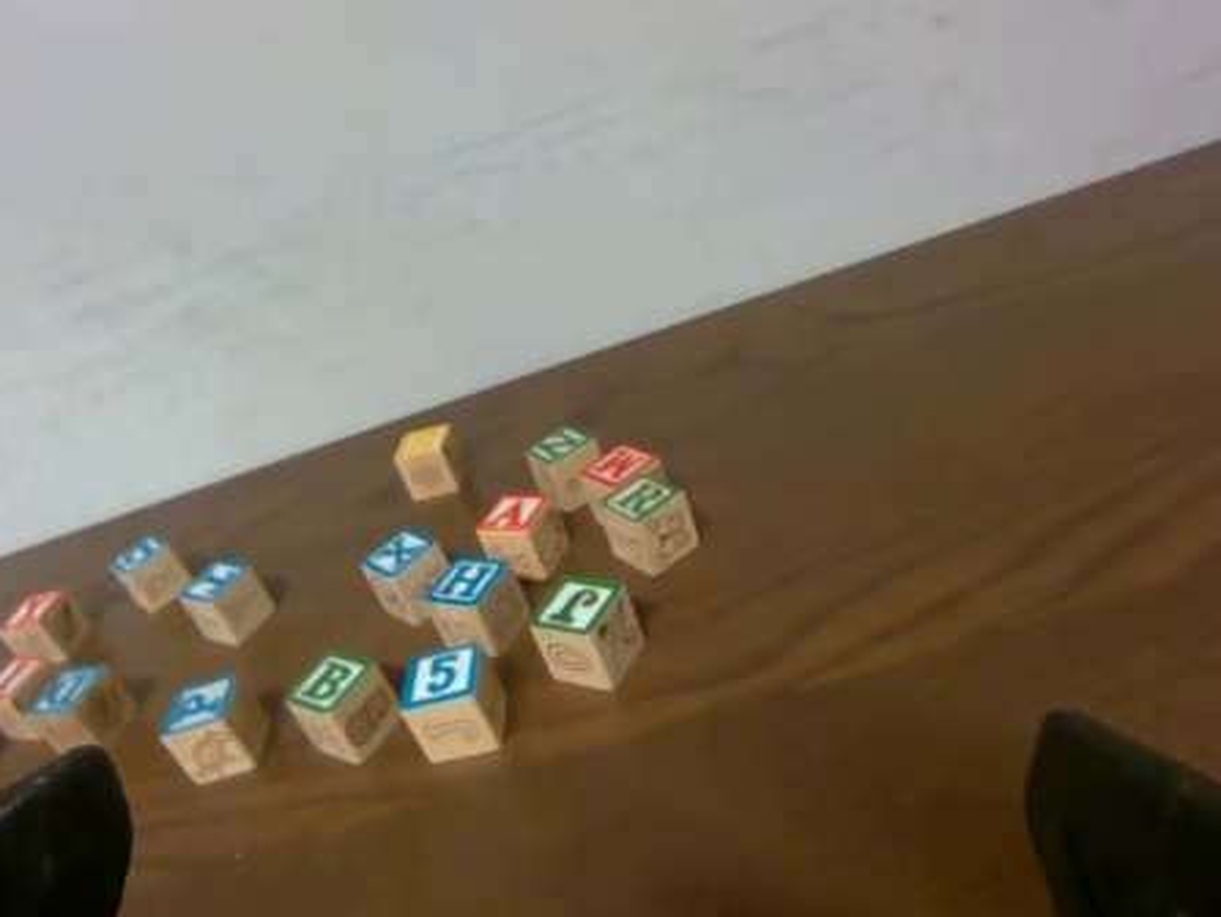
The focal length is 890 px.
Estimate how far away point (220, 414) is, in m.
0.624
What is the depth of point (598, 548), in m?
0.424
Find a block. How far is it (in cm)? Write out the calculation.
Location: (340, 702)
Opposite edges: (311, 671), (383, 742)
Span in pixels = sqrt((383 - 311)^2 + (742 - 671)^2) = 101 px
True span ≈ 4.1 cm
Distance = focal length * true span / span in pixels = 890 * 4.1 / 101 = 36.1 cm
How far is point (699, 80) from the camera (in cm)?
53.7
